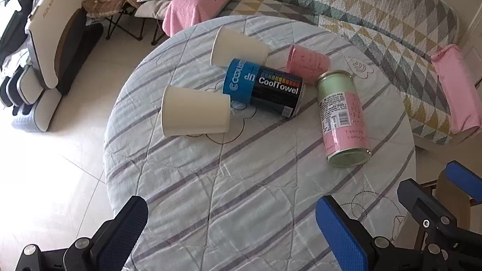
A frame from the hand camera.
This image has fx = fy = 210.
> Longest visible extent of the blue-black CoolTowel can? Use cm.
Around 11.0 centimetres long.
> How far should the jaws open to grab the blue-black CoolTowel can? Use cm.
5.8 centimetres or so.
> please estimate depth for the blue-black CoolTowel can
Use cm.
28.6 centimetres, roughly.
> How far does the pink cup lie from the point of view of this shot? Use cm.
Looks like 30.5 centimetres.
